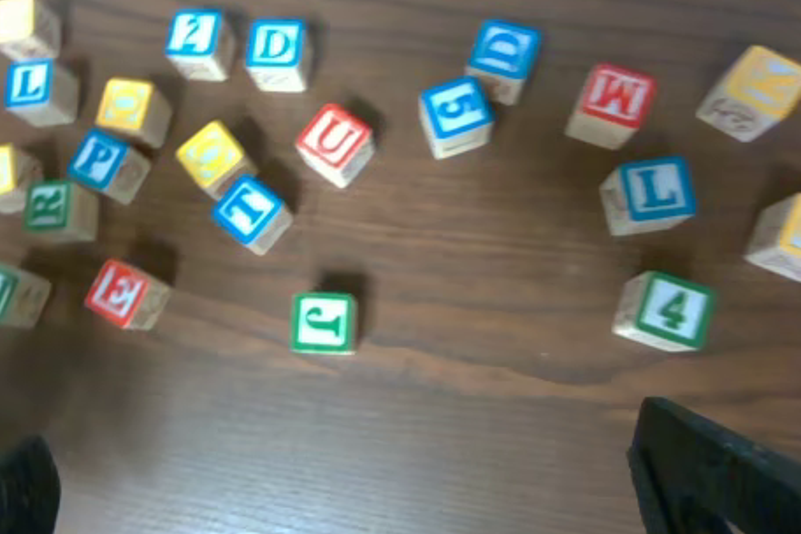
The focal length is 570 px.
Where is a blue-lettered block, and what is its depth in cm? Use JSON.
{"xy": [649, 185], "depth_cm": 27.8}
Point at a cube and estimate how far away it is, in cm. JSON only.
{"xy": [754, 97], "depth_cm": 27.8}
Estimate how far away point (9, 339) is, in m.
0.354
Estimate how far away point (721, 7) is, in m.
0.320
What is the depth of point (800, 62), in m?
0.307
